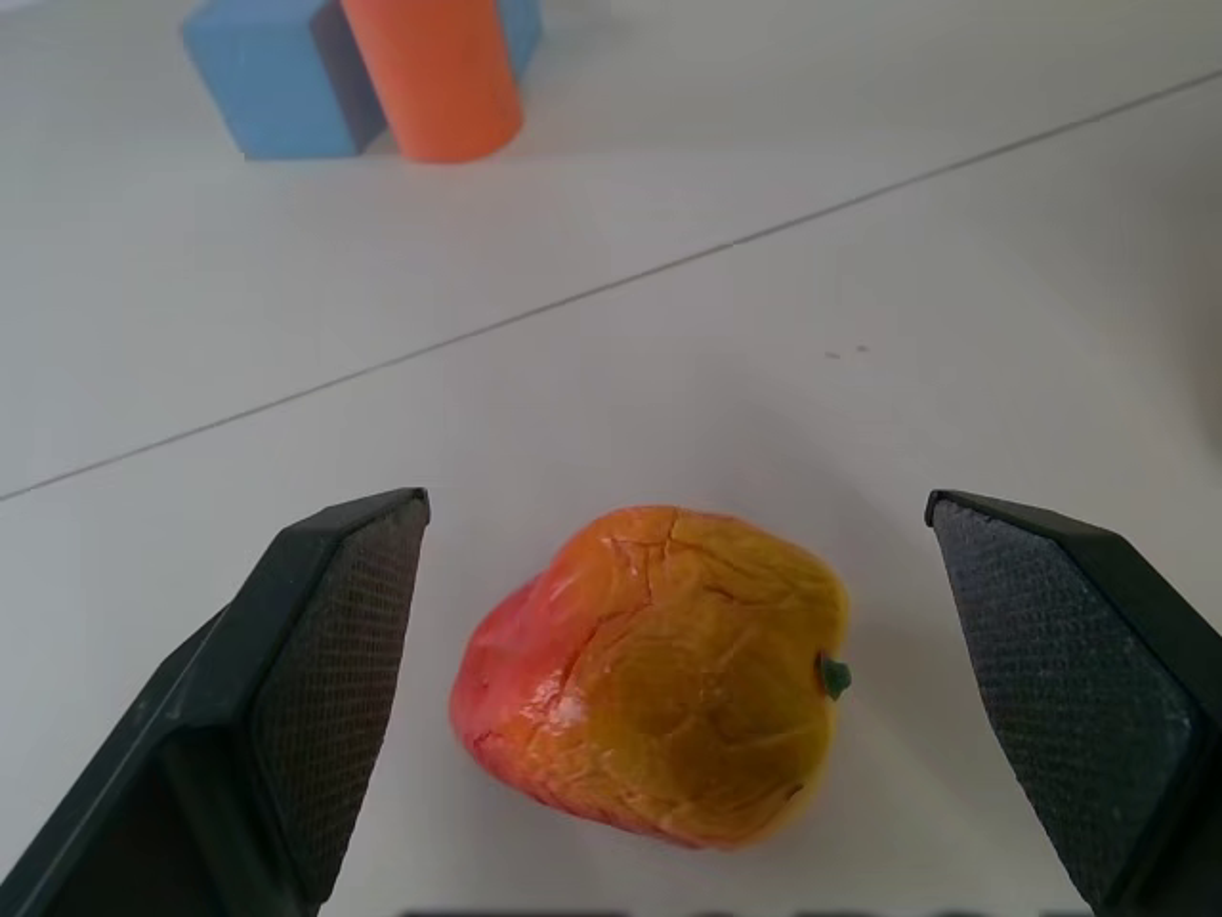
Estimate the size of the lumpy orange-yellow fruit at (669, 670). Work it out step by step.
Actual size: about 5.9 cm
Edges: (486, 619), (833, 717)
Size in the image = sqrt((833 - 486)^2 + (717 - 619)^2) = 361 px
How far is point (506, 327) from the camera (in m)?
0.219
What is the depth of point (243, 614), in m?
0.067
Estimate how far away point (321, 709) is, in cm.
6.9
